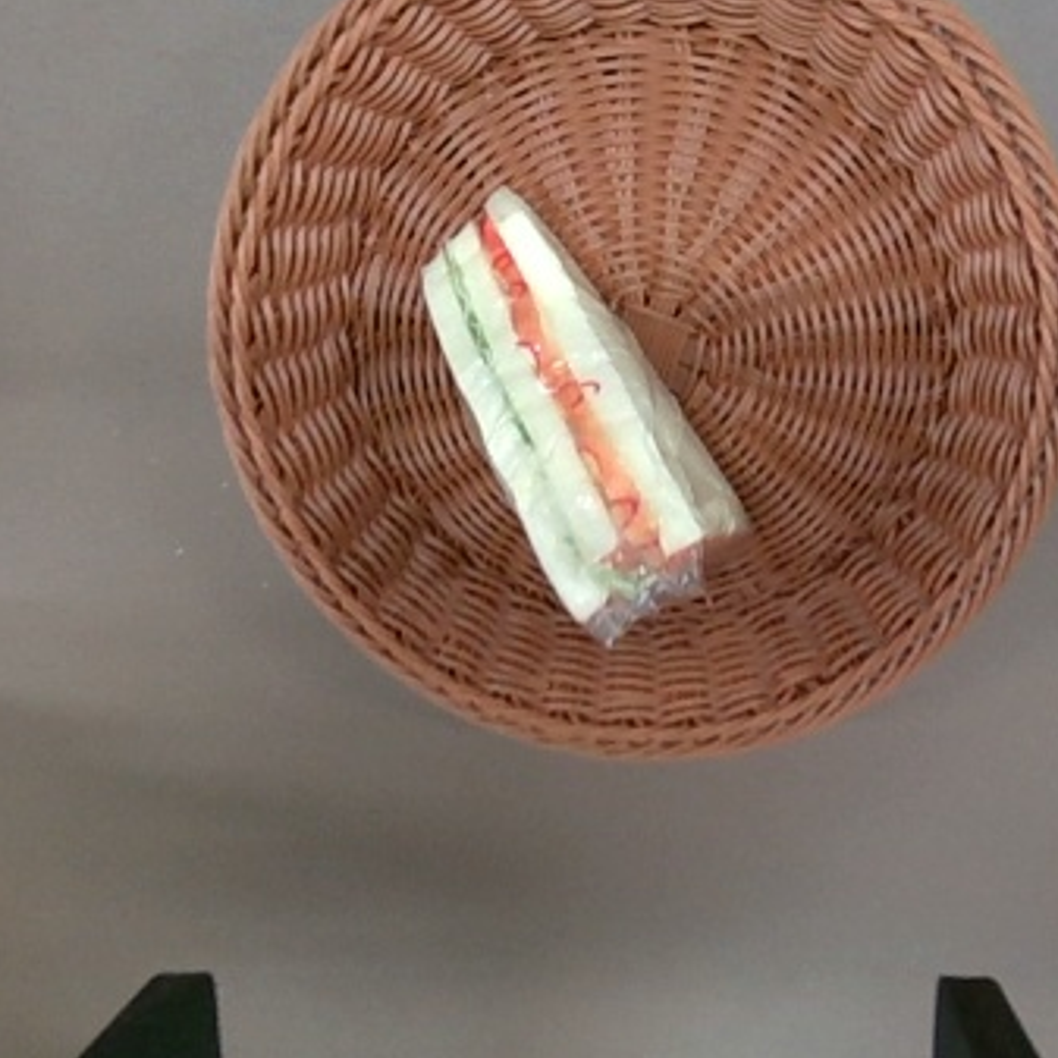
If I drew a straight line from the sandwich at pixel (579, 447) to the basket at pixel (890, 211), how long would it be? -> Around 5.8 inches
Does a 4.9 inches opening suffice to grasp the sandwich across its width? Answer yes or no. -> Yes
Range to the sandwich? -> Around 14.5 inches
